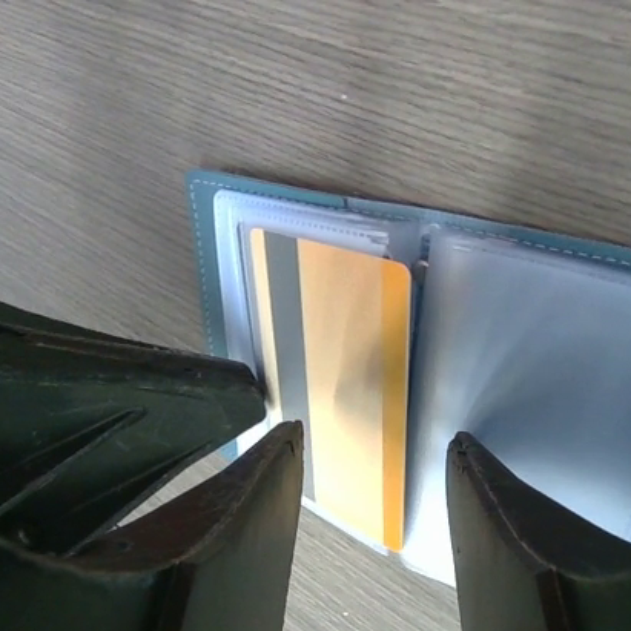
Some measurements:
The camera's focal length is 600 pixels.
> Tell me if the gripper is on the right or left side of the tan-gold credit card as shown in the photo.
right
> After the gripper moves 0.56 inches in its pointing direction, are the fingertips beyond the point level with the tan-gold credit card?
no
